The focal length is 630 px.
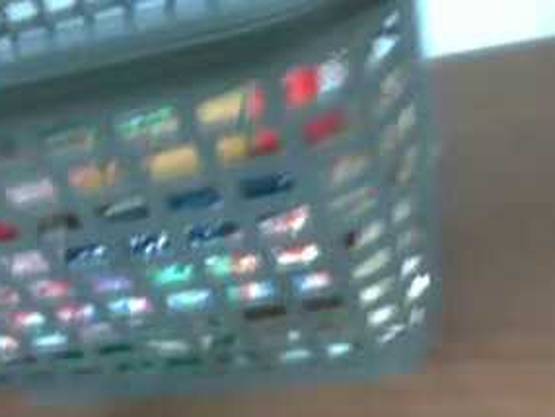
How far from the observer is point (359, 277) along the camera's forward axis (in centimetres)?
32.8

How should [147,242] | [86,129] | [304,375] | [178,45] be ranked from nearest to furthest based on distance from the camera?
[178,45] → [86,129] → [147,242] → [304,375]

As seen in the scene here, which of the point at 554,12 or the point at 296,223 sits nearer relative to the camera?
the point at 296,223

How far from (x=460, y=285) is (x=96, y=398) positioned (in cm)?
27.9

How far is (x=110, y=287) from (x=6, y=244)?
5.6cm

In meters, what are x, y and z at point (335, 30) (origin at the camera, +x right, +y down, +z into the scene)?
(0.021, -0.063, 0.224)

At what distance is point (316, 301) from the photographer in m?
0.347

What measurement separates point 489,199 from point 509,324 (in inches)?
5.01

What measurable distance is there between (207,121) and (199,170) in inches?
1.16

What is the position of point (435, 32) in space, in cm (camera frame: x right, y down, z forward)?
(17.4, -19.3, 68.4)

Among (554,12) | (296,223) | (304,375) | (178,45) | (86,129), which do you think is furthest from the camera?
(554,12)

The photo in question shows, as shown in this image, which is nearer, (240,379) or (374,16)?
(374,16)

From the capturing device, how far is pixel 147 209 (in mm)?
303

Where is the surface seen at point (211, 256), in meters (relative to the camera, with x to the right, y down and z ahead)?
(-0.032, 0.024, 0.326)

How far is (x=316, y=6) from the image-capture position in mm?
215

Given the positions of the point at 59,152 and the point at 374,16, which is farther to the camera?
the point at 59,152

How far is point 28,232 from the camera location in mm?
325

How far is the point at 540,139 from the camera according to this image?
532mm

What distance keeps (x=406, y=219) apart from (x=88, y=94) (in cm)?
16.0

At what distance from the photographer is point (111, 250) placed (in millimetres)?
328

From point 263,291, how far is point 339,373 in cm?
10.2

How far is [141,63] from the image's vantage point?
22.8 centimetres

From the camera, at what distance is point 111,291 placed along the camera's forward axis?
356 mm
